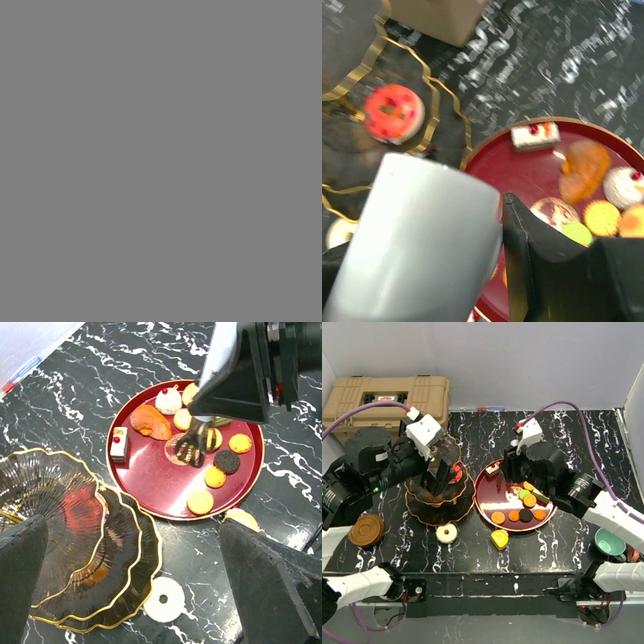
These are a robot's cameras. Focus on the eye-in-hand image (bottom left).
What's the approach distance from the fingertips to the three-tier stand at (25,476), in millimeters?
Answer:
133 mm.
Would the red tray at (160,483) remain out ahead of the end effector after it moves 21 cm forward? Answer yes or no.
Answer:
Yes.
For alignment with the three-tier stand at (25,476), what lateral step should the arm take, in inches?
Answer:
Left by 4.8 in.
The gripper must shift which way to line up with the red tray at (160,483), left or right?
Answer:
Right.
